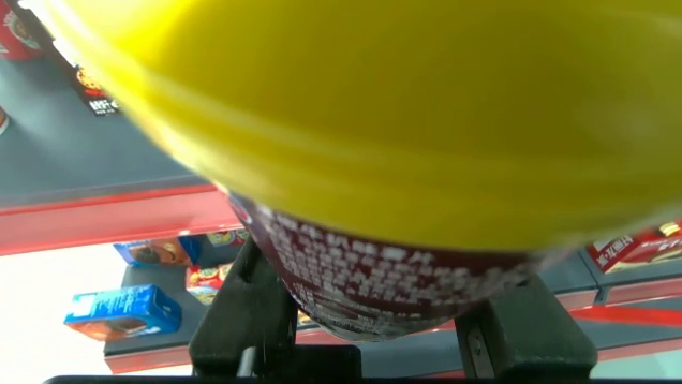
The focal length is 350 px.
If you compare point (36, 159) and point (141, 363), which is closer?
point (36, 159)

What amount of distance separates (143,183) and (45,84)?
16.7 cm

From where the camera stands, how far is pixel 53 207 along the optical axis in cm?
24.8

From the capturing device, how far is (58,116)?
298 mm

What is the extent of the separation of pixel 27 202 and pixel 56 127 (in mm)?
76

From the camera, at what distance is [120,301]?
49.5 centimetres

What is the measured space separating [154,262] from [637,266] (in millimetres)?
805

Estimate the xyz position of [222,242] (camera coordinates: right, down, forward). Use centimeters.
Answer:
(-19.3, 8.3, 57.2)

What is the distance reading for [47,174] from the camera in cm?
26.3

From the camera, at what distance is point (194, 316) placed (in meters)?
0.555

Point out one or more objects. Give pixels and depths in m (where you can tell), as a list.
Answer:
- blue box (121, 310): 0.489 m
- yellow lid (373, 96)

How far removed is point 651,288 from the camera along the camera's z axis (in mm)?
608

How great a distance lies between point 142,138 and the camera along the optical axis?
283 mm

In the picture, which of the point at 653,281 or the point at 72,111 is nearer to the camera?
the point at 72,111

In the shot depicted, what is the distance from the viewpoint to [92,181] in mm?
259

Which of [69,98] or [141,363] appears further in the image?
[141,363]

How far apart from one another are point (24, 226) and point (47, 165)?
0.157ft

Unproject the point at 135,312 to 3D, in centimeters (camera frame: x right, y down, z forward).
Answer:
(-28.7, 16.9, 48.7)
